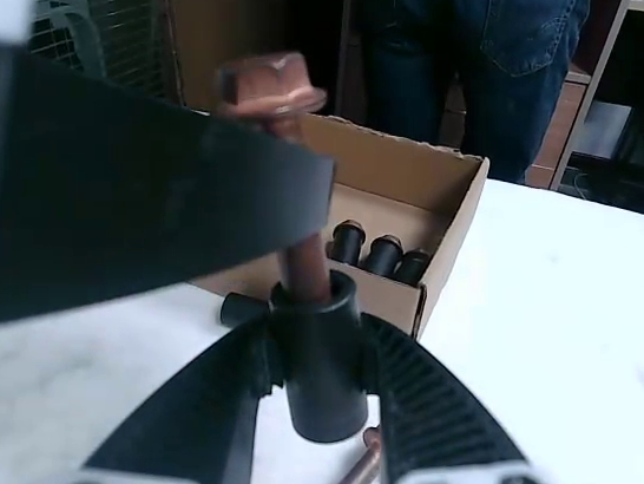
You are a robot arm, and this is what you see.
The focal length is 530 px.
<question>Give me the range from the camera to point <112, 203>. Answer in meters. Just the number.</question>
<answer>0.062</answer>
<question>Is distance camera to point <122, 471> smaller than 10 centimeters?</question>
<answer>yes</answer>
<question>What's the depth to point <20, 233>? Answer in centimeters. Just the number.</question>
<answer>5.4</answer>
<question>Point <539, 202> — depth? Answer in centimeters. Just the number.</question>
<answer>42.1</answer>
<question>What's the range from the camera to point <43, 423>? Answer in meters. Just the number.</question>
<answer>0.236</answer>
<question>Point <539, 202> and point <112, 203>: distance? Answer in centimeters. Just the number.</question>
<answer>41.1</answer>
